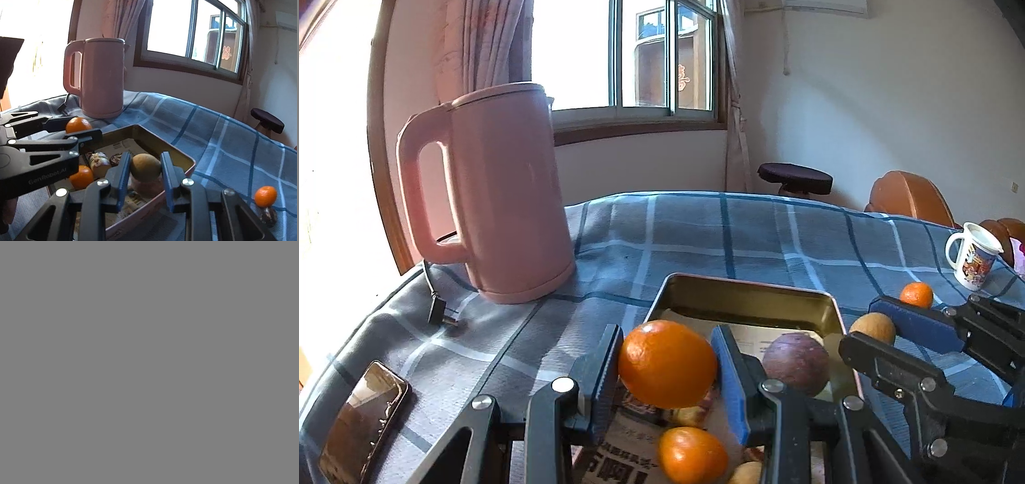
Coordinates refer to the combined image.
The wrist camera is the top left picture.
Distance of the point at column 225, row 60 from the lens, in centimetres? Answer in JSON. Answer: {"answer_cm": 170.1}
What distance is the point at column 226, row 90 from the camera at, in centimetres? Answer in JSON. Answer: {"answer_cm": 177.2}
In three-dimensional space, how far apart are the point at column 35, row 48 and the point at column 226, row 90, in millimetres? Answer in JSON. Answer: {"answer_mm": 2914}
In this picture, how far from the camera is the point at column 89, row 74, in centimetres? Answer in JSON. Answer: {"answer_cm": 33.9}
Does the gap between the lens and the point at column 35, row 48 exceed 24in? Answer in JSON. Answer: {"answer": true}
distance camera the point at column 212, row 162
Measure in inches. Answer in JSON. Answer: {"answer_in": 10.3}
